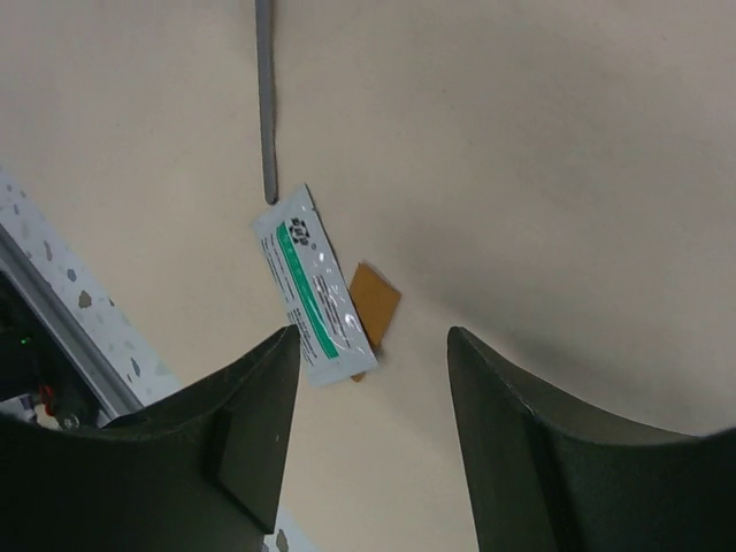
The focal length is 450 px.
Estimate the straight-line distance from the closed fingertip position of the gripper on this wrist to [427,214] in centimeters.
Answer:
6.3

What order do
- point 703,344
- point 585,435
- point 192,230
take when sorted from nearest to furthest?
1. point 585,435
2. point 703,344
3. point 192,230

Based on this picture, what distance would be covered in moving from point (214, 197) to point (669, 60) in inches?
8.55

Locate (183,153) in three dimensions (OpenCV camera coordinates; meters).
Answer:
(-0.113, -0.076, 0.262)

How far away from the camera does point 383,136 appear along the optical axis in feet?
0.620

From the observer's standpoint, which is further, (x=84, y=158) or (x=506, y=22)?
(x=84, y=158)

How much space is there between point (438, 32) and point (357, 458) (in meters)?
0.202

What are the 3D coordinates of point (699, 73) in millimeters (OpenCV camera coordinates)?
(93, -61, 129)

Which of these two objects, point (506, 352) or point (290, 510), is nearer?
point (506, 352)

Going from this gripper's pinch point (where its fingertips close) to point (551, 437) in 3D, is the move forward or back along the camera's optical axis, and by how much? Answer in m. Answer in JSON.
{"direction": "back", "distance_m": 0.086}

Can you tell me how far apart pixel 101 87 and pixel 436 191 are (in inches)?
9.86

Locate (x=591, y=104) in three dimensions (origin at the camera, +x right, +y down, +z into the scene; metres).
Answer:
(0.070, -0.058, 0.146)

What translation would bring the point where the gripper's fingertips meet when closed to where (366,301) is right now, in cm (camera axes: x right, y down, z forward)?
(-0.4, -0.9, 6.1)

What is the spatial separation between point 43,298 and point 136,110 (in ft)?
0.818

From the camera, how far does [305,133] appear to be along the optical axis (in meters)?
0.211

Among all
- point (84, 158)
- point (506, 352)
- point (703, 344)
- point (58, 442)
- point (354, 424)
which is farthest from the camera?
point (84, 158)

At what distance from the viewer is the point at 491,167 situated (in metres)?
0.167

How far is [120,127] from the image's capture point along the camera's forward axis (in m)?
0.291

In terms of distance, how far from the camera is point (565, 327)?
0.165 metres

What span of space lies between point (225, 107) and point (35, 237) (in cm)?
28.9

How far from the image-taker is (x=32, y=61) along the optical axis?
0.335m

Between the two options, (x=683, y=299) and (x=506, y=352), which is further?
(x=506, y=352)

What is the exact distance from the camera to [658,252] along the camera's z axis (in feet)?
0.473

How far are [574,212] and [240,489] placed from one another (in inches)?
5.24

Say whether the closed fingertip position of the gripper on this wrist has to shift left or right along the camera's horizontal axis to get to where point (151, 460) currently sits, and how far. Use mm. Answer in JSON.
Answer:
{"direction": "left", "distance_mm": 25}

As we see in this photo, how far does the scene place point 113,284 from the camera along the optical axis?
34.2 centimetres

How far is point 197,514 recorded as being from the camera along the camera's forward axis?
67 millimetres
